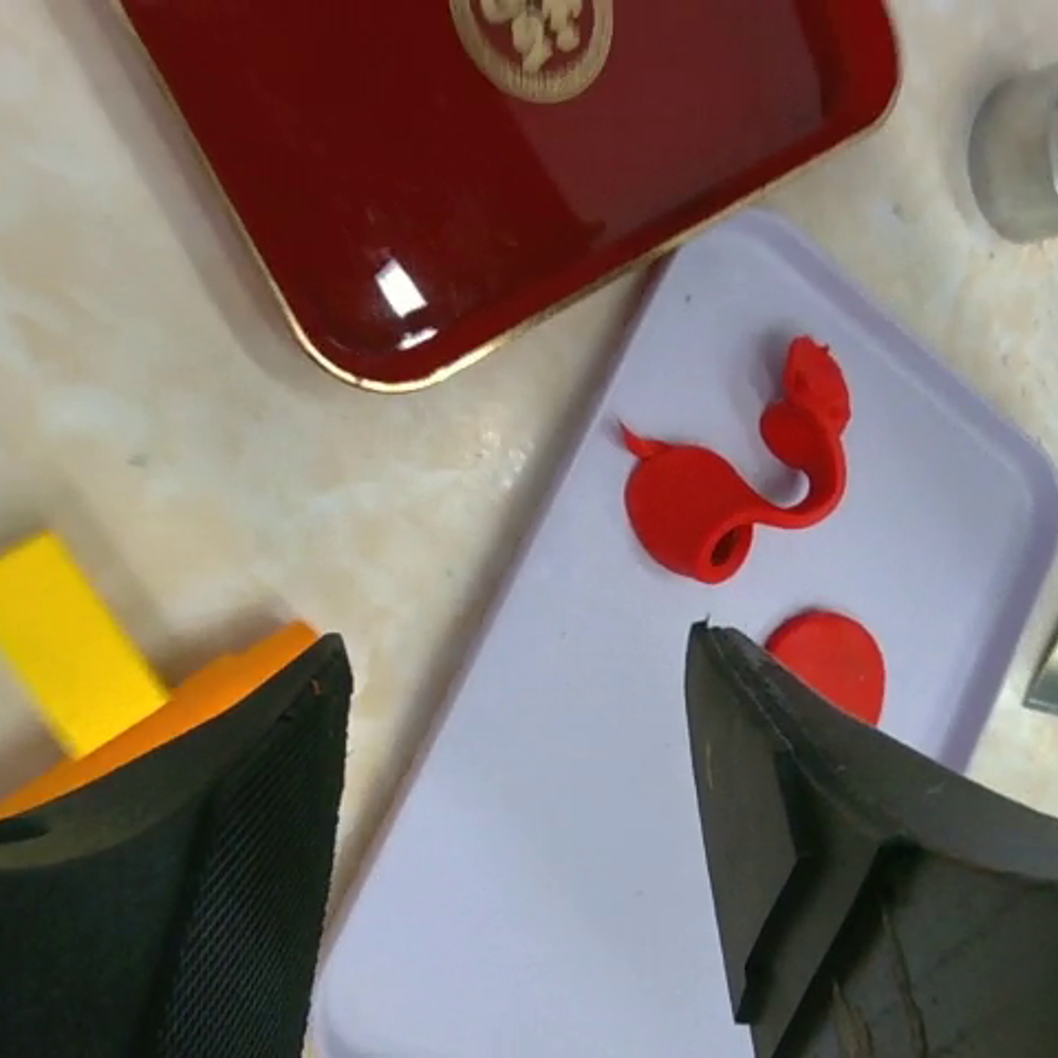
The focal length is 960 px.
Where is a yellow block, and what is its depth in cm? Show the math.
Location: (27, 596)
Edges: (2, 557), (123, 731)
Span in the image = √((123 - 2)² + (731 - 557)²) = 212 px
Real span ≈ 4.9 cm
Distance = focal length × real span / span in the image = 960 × 4.9 / 212 = 22.2 cm
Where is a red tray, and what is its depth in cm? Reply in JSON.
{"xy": [457, 170], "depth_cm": 28.1}
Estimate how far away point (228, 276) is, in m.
0.256
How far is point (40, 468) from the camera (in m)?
0.240
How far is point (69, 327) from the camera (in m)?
0.240
